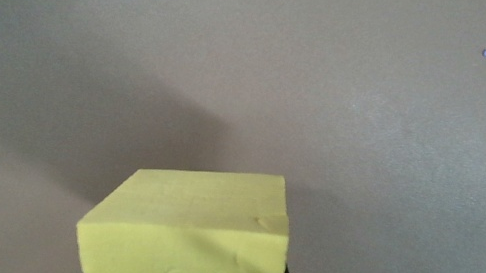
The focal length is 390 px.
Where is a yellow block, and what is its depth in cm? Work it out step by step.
Location: (183, 248)
Opposite edges: (83, 271), (283, 271)
Size in pixels = 283 − 83 = 200 px
Real size ≈ 6.2 cm
Distance = focal length × real size / size in pixels = 390 × 6.2 / 200 = 12.1 cm
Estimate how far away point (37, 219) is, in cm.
24.0
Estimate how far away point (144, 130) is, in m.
0.222
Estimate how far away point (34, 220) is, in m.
0.240
